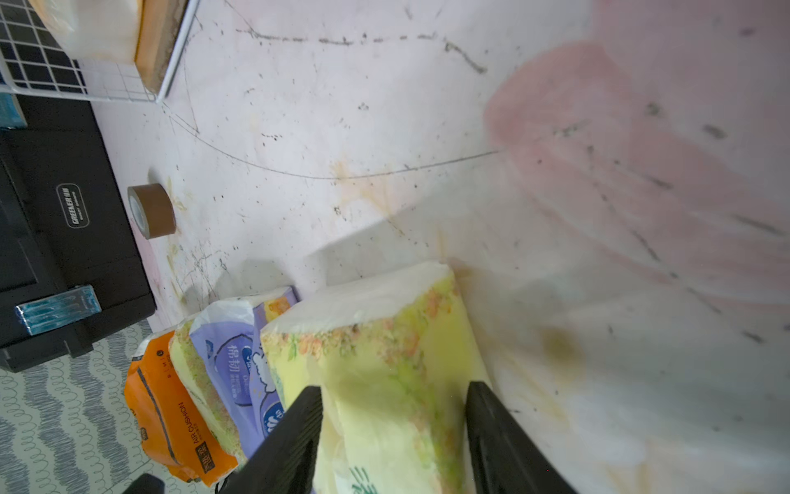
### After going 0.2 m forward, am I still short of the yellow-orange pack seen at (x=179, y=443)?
no

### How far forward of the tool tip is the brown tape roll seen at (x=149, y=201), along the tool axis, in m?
around 0.22 m

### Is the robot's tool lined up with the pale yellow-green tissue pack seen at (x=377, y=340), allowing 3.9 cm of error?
yes

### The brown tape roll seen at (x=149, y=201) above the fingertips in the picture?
yes

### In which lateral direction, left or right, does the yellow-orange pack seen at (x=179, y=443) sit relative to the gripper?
left

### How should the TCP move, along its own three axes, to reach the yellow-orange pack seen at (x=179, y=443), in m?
left: 0.20 m; down: 0.19 m; forward: 0.09 m

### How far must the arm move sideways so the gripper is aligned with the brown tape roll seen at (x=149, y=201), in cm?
left: 26 cm

